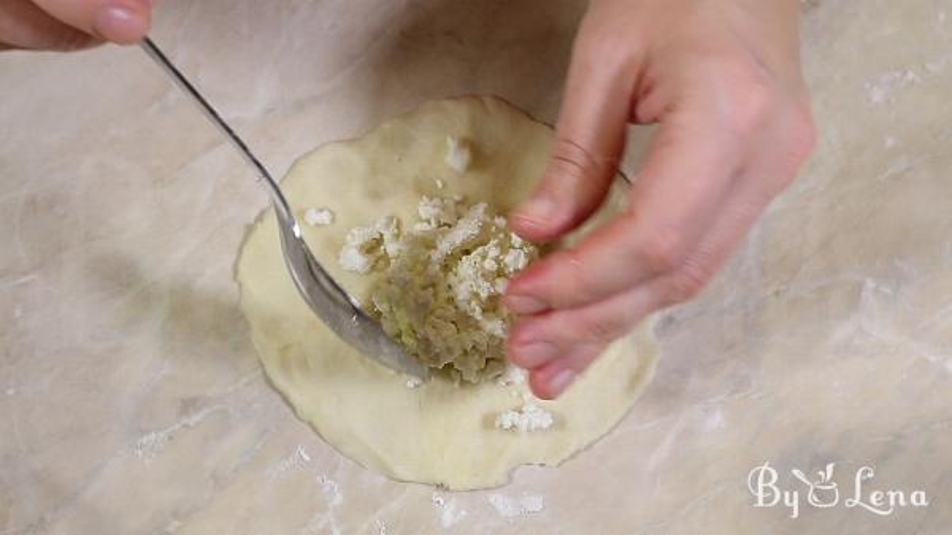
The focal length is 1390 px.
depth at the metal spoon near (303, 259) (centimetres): 44.3
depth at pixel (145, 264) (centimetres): 49.3
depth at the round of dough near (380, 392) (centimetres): 47.3
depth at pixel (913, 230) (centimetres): 49.3
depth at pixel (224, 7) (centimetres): 51.7
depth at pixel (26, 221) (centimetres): 49.8
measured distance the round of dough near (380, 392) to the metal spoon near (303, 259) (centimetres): 5.9
